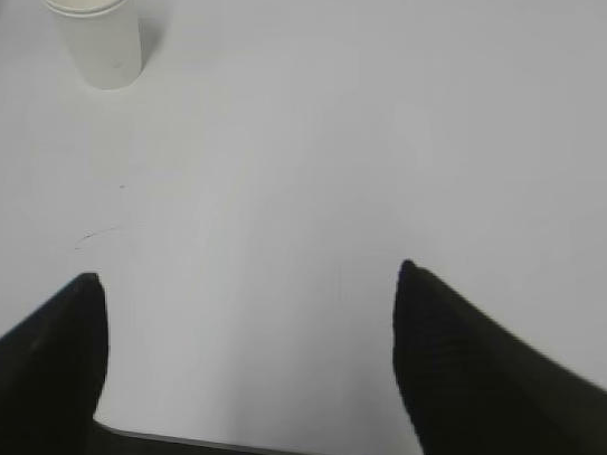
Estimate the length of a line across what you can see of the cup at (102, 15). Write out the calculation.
Actual size ≈ 6.2 cm
Endpoints: (61, 36), (134, 0)
Size in pixels = √((134 - 61)² + (36 - 0)²) = 81 px
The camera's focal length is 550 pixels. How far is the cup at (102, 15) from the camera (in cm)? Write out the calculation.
Depth = focal length × actual size / size in pixels = 550 × 6.2 / 81 = 42.1 cm
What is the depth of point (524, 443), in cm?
7.0
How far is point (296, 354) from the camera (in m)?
0.338
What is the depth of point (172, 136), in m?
0.434
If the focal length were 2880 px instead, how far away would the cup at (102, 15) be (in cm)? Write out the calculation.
Depth = focal length × actual size / size in pixels = 2880 × 6.2 / 81 = 220.4 cm
